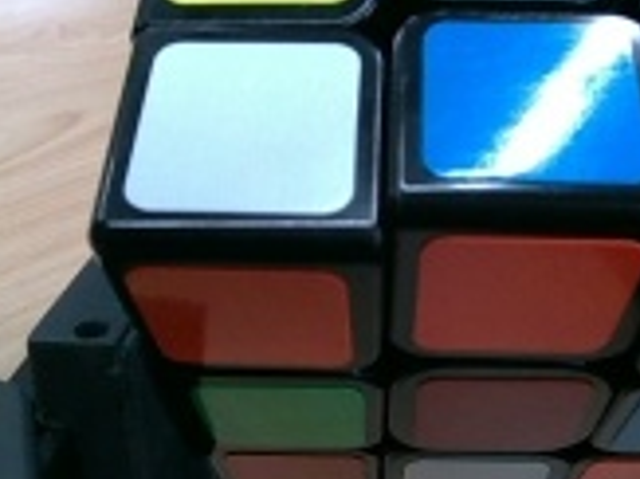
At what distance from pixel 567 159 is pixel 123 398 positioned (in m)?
0.040

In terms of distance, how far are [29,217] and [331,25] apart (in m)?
0.253

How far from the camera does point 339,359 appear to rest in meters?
0.070

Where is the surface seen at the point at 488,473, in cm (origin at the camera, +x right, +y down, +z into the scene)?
(1.9, 2.5, 9.2)

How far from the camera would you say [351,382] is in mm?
74

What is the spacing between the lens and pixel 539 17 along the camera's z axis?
0.063 meters

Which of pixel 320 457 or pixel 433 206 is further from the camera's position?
pixel 320 457

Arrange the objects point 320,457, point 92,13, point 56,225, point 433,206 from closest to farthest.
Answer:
point 433,206, point 320,457, point 56,225, point 92,13

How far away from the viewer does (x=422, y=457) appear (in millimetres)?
89

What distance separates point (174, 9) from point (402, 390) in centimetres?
3.7

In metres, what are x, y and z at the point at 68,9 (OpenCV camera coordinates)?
(-0.120, -0.111, 0.420)

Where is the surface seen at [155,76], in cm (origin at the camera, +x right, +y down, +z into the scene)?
(-1.2, -1.2, 6.4)

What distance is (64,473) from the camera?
0.073 metres

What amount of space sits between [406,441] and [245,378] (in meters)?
0.020

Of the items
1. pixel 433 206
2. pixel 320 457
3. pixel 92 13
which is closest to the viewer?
pixel 433 206

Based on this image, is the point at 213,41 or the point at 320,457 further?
the point at 320,457

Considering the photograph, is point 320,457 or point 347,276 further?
point 320,457

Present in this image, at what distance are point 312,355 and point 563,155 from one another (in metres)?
0.026

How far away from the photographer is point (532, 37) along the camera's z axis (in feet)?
0.204

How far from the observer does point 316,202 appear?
57 millimetres

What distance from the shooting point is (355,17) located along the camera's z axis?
0.212 feet

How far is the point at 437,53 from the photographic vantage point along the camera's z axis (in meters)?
0.062

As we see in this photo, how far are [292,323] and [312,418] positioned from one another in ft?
0.063
